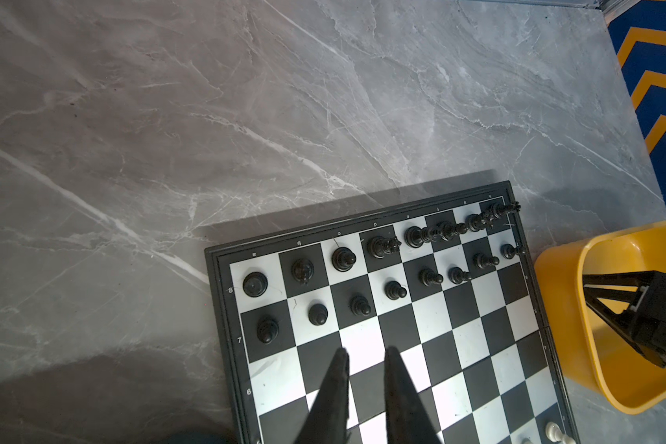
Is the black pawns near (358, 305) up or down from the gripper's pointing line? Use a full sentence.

To aim directly at the black pawns near (358, 305), the end effector must shift, in its own frame, down.

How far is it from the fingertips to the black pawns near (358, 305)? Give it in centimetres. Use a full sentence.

The black pawns near (358, 305) sits 12.9 cm from the gripper's fingertips.

